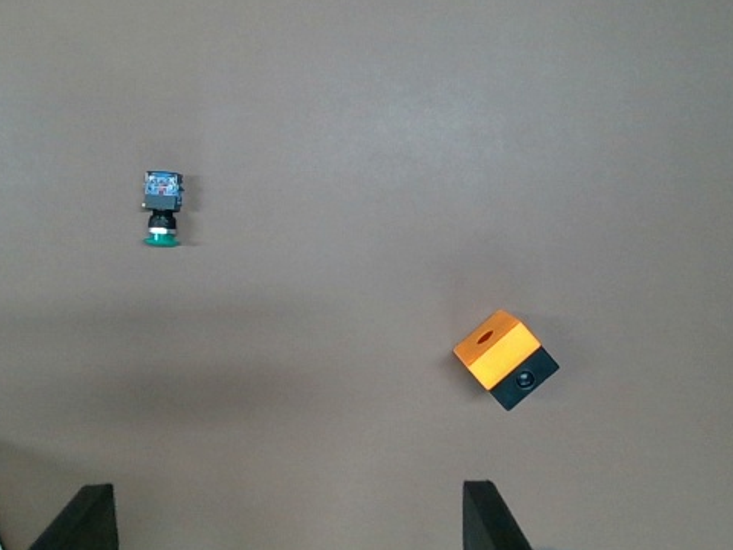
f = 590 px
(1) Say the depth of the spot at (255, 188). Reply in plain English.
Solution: From the lens, the spot at (255, 188) is about 0.644 metres away.
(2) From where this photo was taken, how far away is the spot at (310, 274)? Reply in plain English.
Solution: The photo places the spot at (310, 274) at a depth of 0.661 metres.
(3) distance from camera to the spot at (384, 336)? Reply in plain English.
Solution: The photo places the spot at (384, 336) at a depth of 0.675 metres.
